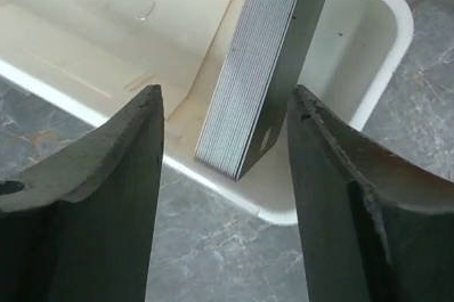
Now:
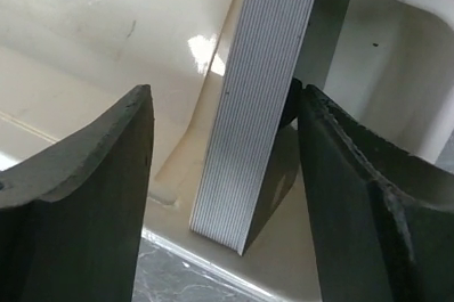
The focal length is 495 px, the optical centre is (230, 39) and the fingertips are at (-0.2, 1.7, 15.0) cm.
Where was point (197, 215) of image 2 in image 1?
[201, 149]
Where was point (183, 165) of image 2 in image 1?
[186, 116]
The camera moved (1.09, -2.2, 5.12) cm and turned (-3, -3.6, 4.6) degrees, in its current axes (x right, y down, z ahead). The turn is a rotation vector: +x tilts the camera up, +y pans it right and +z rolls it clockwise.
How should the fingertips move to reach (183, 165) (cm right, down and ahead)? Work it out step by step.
Same point in image 1: (186, 116)
Lens distortion: small
Corrected for the turn = (186, 116) rotated by (3, 3.6, -4.6) degrees = (223, 91)
Parallax in y = 91 - 165 = -74 px
Pixels from centre = 91 - 39 = 52 px
Depth = (focal length · move down - pixels from centre · move ahead) / parallax = (495 · (-2.2) - 52 · 5.12) / (-74) = (-1089 - 266.24) / (-74) = -1355.24 / (-74) = 18.3 cm
Right of the camera = (x - centre x) · depth / focal length = (183 - 230) · 18.3 / 495 = -1.7 cm
Down from the camera = (y - centre y) · depth / focal length = (165 - 39) · 18.3 / 495 = 4.7 cm
Offset = (right, down, depth) - fingertips = (-1.7, 4.7, 18.3) - (-0.2, 1.7, 15.0) = (-1.5, 3.0, 3.3) cm
Is that point where the fingertips would close? no
